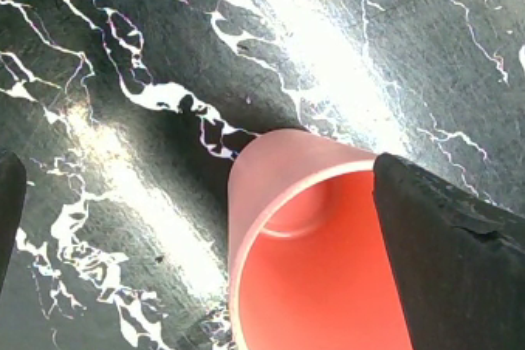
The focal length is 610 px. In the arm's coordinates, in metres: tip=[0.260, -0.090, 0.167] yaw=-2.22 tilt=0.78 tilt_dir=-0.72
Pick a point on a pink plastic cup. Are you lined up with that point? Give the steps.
Pink plastic cup: pixel (321, 336)
Spot straight below the gripper: (181, 100)
Gap right in the image: about 0.053 m
Gap up in the image: about -0.083 m
Image right, in the arm's axes = (cos(yaw), sin(yaw)) = (cos(-2.22), sin(-2.22)) = (-0.605, -0.797)
Image up, in the arm's axes = (-sin(yaw), cos(yaw)) = (0.797, -0.605)
Move = gap right * image right + gap up * image up = 0.053 * (-0.605, -0.797) + (-0.083) * (0.797, -0.605) = (-0.098, 0.008) m
Target = tip + move = (0.260, -0.090) + (-0.098, 0.008) = (0.162, -0.082) m
Distance to move = sqrt((-0.098)^2 + 0.008^2) = 0.098 m
Lined up (within 0.02 m)? 0.098 >= 0.02, so no
